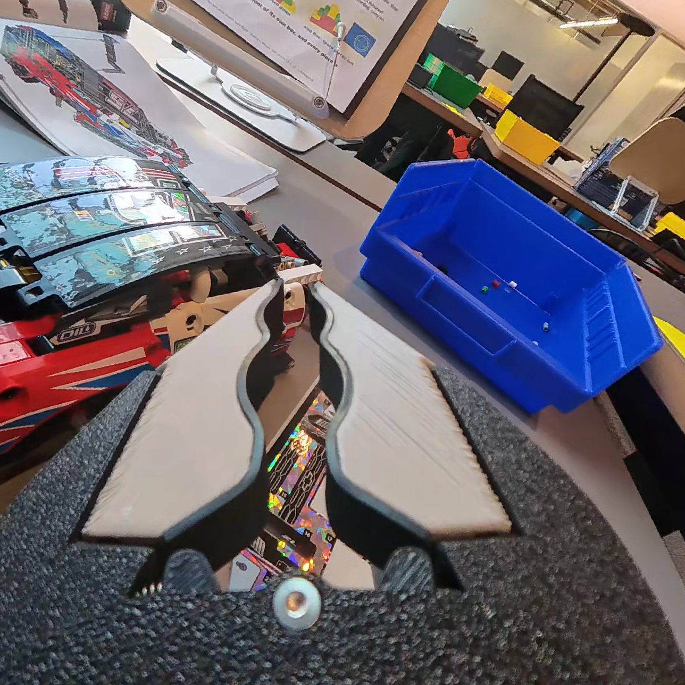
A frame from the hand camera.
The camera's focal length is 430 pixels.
depth reading for the spot at (262, 73): 45cm
estimated depth of the spot at (142, 39): 57cm
distance from camera to the spot at (75, 473): 7cm
range offset the spot at (641, 140) behind the spot at (108, 197): 144cm
the spot at (620, 317) range from camera: 40cm
the spot at (641, 140) to the spot at (131, 433) dist: 200cm
the spot at (131, 433) depth estimate: 8cm
